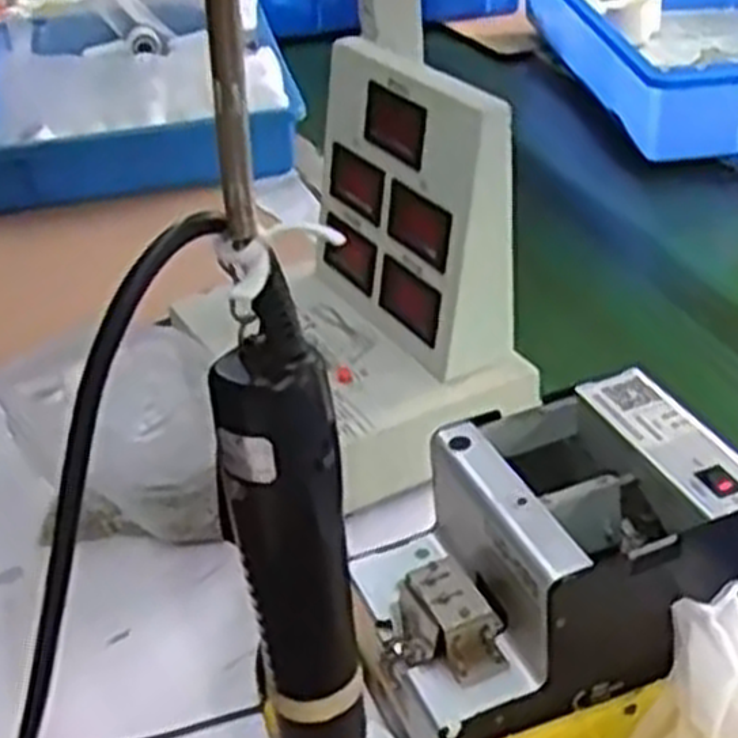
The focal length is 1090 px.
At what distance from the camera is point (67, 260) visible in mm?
1133

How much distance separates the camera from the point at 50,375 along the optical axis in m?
0.854

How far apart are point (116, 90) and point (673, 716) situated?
3.382 ft

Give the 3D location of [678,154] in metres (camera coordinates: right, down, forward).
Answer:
(0.335, -0.232, 1.172)

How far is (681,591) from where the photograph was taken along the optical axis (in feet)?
1.600

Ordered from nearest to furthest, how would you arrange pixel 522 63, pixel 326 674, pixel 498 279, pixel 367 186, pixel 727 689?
pixel 326 674
pixel 727 689
pixel 498 279
pixel 367 186
pixel 522 63

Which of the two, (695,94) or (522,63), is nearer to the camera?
(695,94)

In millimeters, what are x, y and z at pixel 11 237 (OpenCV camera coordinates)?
(-362, -133, 1130)

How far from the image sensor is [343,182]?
833mm

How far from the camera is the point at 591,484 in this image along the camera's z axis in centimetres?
52.4

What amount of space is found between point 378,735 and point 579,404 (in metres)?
0.200

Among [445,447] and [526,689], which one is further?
[445,447]

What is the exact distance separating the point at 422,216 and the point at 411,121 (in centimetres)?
6.5

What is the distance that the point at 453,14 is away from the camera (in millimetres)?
1731

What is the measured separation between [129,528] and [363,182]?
30.3 centimetres

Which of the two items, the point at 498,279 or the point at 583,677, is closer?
the point at 583,677

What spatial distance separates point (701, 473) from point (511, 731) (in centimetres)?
14.8

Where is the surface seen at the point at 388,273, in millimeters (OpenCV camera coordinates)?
(14, -68, 786)

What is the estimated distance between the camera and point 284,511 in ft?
1.180

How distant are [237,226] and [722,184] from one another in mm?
991

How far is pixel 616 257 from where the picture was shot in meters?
1.198

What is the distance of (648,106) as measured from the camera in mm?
1136

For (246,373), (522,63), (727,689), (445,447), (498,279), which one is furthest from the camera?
(522,63)
